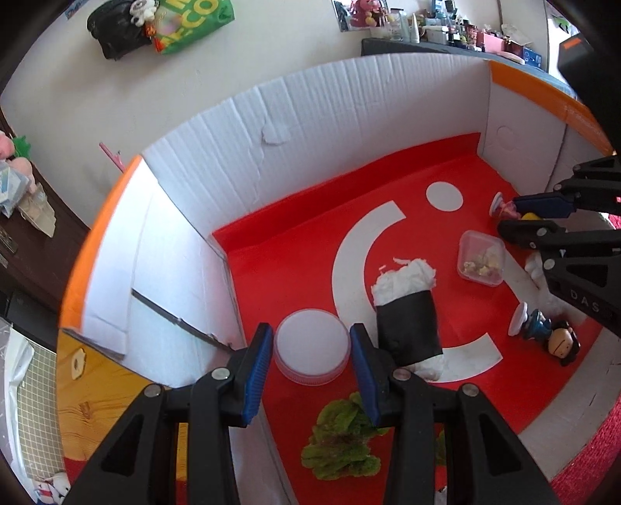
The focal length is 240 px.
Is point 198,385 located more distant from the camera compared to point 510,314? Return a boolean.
false
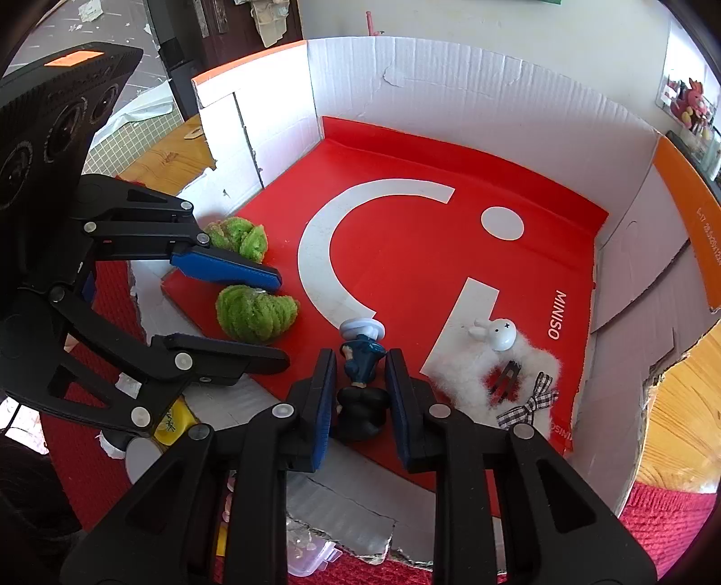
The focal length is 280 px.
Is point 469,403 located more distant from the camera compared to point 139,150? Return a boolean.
false
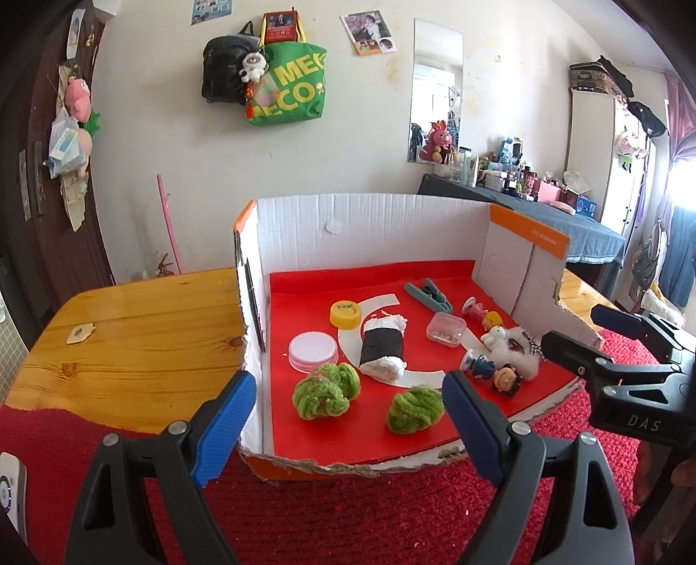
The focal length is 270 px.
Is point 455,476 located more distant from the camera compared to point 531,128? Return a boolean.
false
